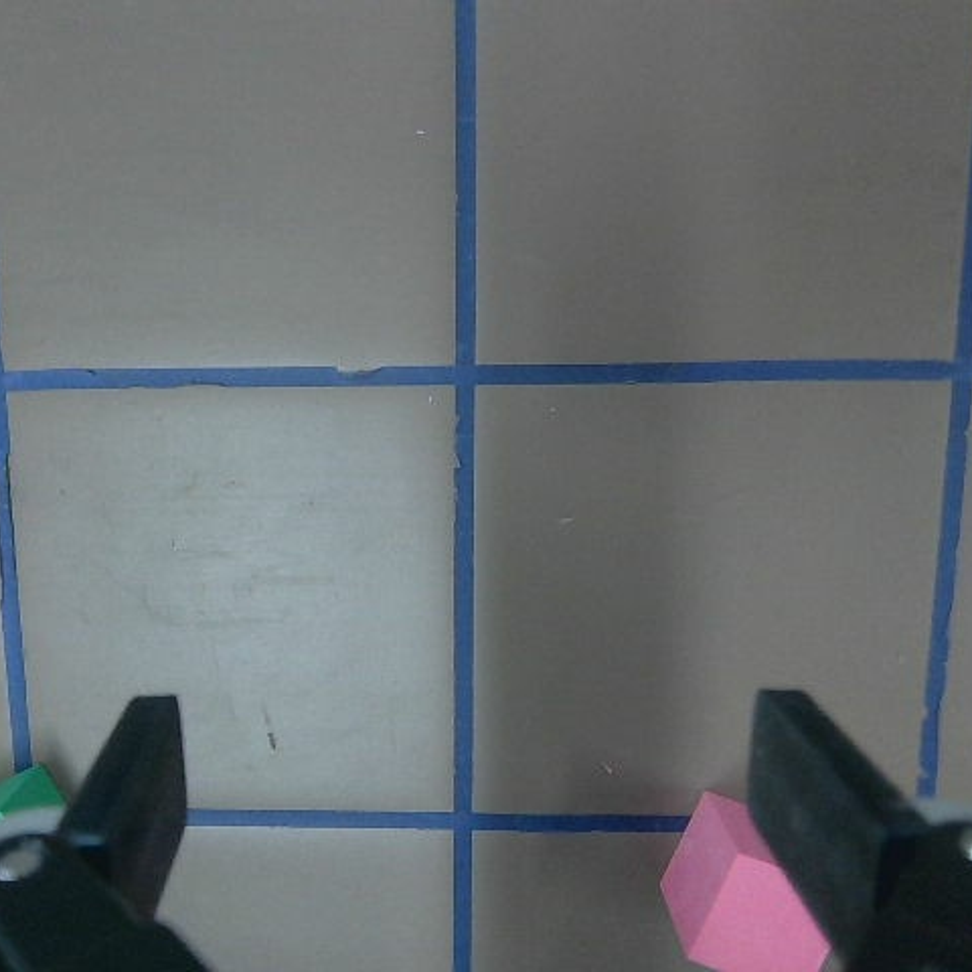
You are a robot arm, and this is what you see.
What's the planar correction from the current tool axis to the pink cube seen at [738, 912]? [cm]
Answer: 14.1 cm to the right / 21.5 cm down
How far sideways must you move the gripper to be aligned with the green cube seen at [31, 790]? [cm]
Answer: 21.3 cm to the left
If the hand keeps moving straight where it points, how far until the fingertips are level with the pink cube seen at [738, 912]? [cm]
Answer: 24.5 cm
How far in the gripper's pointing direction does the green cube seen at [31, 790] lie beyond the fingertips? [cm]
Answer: 30.5 cm
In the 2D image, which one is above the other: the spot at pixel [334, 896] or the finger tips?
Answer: the finger tips
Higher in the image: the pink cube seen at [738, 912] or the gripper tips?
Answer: the gripper tips
